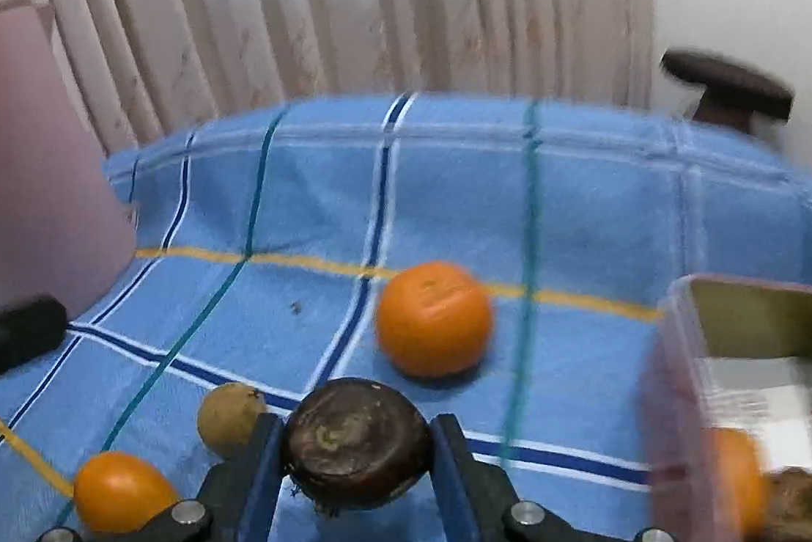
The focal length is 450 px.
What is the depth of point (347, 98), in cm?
26.7
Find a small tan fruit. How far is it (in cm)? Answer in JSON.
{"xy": [228, 418], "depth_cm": 15.4}
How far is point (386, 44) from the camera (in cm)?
97.1
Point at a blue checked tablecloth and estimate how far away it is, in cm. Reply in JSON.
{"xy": [422, 172], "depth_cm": 22.2}
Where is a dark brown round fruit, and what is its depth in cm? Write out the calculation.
Pixel: (357, 445)
Edge pixels: (303, 494), (405, 397)
Apparent size = sqrt((405 - 303)^2 + (494 - 397)^2) = 141 px
Actual size: about 3.7 cm
Distance = focal length * actual size / apparent size = 450 * 3.7 / 141 = 11.8 cm
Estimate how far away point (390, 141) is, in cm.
23.1
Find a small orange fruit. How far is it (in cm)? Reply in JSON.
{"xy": [122, 491], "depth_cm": 12.6}
